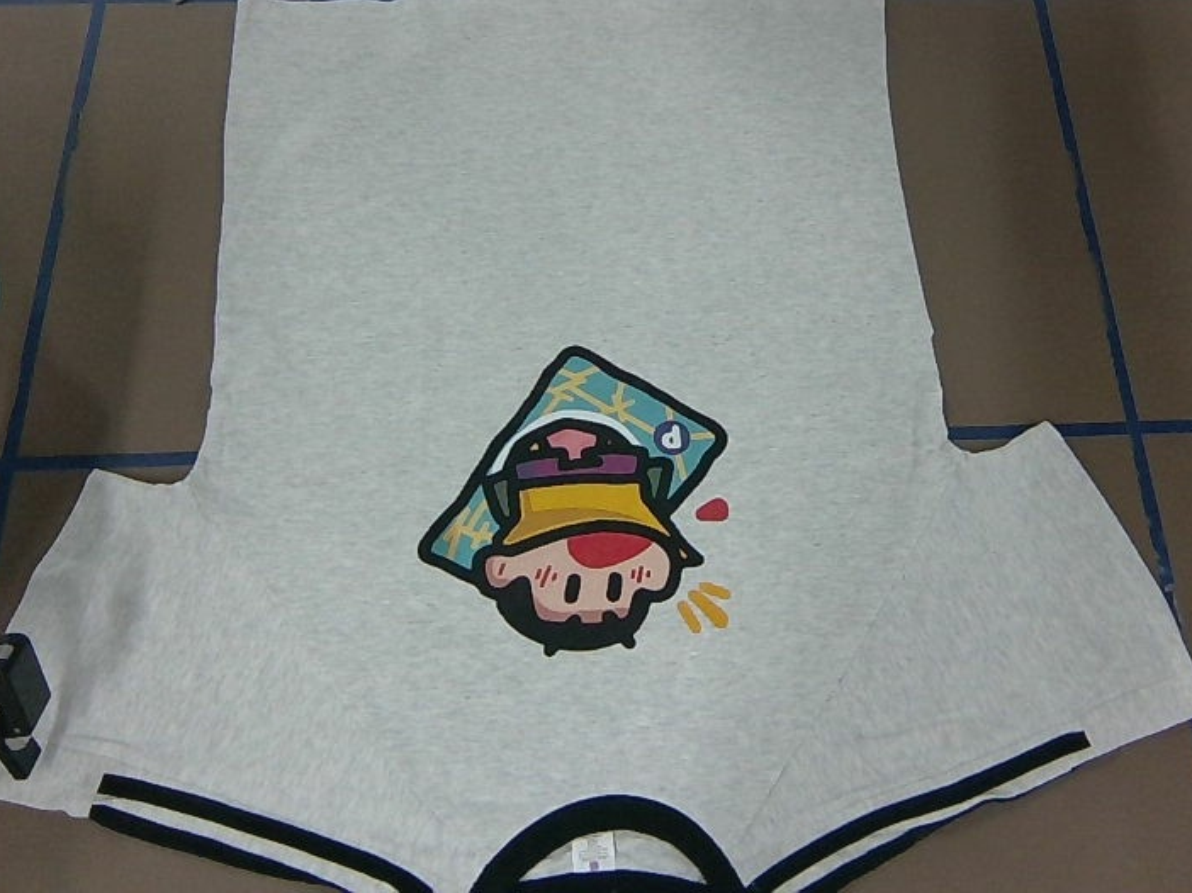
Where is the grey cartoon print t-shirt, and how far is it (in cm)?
(576, 491), 81.6 cm
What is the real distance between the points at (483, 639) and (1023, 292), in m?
0.474
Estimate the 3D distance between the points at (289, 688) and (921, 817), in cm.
41.0
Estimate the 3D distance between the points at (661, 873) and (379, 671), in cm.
21.8
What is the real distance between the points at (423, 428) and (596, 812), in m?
0.277
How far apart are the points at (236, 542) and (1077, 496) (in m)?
0.582
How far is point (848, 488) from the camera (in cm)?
82.6
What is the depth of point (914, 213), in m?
0.922
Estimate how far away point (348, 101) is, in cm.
93.2
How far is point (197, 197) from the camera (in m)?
0.901
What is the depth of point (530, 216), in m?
0.905
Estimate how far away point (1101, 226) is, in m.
0.929
